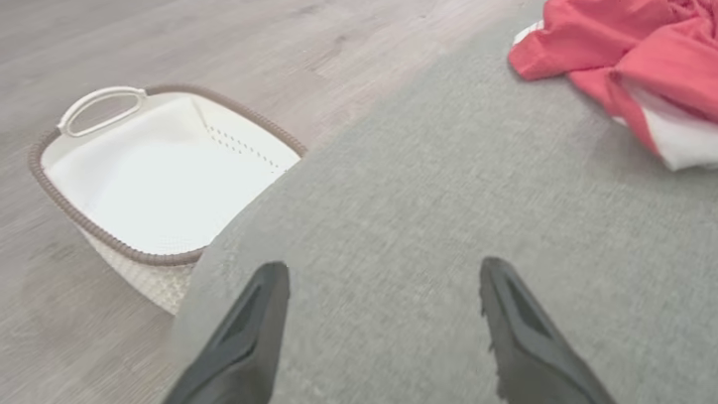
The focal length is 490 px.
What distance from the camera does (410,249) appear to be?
0.203 metres

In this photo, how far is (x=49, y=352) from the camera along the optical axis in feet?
1.832

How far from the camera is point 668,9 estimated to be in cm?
28.1

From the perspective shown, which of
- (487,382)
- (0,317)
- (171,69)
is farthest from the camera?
(171,69)

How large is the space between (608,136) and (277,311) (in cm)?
21.9

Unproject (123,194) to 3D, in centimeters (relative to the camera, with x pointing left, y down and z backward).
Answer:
(29.5, -0.9, -62.1)

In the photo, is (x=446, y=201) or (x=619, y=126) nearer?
(x=446, y=201)

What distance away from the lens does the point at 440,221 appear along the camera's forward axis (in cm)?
21.3

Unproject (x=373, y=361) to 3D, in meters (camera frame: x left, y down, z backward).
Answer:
(-0.005, 0.057, -0.170)

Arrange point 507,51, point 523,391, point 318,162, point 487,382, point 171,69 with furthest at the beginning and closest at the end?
point 171,69, point 507,51, point 318,162, point 487,382, point 523,391

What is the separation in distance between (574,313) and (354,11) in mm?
1203

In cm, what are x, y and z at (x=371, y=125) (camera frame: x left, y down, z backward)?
(-0.7, -4.3, -28.0)

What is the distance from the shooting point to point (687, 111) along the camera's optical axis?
0.704ft

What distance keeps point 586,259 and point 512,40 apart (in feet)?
0.700

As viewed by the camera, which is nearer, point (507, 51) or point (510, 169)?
point (510, 169)

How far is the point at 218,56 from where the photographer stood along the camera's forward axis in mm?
1060

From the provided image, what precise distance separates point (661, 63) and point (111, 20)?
4.042ft

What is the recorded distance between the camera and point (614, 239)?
19.8 cm

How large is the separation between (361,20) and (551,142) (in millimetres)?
1065

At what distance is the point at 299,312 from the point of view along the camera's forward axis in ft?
0.618

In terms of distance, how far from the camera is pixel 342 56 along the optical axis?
1085mm

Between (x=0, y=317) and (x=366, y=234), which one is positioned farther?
(x=0, y=317)

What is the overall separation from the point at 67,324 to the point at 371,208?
53.0 cm
